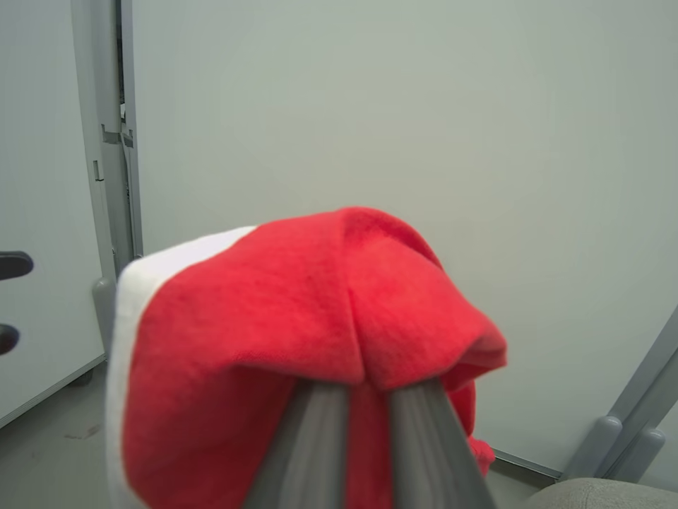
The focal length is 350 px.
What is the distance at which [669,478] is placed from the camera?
21.68 inches

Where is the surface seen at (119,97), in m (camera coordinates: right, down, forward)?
(-0.393, -0.282, 0.624)

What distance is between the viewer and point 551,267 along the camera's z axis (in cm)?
51.3

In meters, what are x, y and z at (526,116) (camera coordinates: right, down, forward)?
(0.256, -0.189, 0.455)

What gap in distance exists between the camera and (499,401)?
24.24 inches

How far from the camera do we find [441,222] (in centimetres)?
54.7

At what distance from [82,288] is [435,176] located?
25.44 inches

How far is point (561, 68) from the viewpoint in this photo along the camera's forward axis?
421 millimetres

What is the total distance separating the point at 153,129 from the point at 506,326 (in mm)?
733

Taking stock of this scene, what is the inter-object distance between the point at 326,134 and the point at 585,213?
0.405m

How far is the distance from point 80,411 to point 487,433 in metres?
0.801

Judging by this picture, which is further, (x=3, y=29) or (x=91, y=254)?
(x=91, y=254)

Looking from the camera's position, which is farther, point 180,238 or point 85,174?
point 180,238

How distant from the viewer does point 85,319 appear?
658 mm

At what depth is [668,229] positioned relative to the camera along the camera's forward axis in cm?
44.5

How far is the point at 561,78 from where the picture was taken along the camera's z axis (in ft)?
1.395

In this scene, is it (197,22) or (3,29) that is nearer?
(3,29)
